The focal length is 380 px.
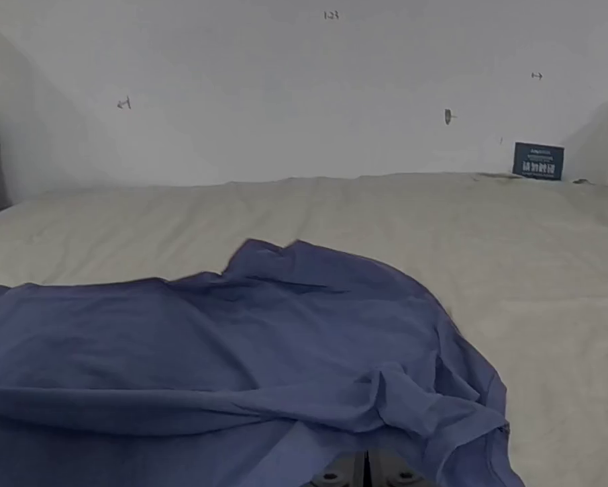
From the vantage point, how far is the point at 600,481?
174 mm

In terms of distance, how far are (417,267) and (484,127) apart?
75.8 cm

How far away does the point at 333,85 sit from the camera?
40.54 inches

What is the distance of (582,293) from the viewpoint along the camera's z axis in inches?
15.24

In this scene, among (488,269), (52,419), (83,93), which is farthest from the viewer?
(83,93)

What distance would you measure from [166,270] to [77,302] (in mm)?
132

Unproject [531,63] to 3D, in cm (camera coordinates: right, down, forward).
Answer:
(64.3, -56.0, 92.3)

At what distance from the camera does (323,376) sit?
303mm

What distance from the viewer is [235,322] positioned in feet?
1.259

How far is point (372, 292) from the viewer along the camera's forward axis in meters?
0.413

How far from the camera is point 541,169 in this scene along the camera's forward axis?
1035 mm

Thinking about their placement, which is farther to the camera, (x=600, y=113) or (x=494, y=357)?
(x=600, y=113)

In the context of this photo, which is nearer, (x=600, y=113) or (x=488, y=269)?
(x=488, y=269)

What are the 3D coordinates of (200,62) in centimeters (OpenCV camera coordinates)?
(-31.9, -53.2, 104.1)

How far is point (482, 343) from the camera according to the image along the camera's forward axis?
1.083 feet

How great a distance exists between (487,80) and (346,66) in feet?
1.339

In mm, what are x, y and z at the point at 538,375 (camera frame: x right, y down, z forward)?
(206, 115, 280)

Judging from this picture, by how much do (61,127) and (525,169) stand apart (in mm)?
1546

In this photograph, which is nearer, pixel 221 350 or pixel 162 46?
pixel 221 350

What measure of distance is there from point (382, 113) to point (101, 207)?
0.791 metres

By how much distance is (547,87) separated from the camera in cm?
94.1

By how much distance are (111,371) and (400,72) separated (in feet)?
3.291

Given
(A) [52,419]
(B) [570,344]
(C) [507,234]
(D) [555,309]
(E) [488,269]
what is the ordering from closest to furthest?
1. (A) [52,419]
2. (B) [570,344]
3. (D) [555,309]
4. (E) [488,269]
5. (C) [507,234]
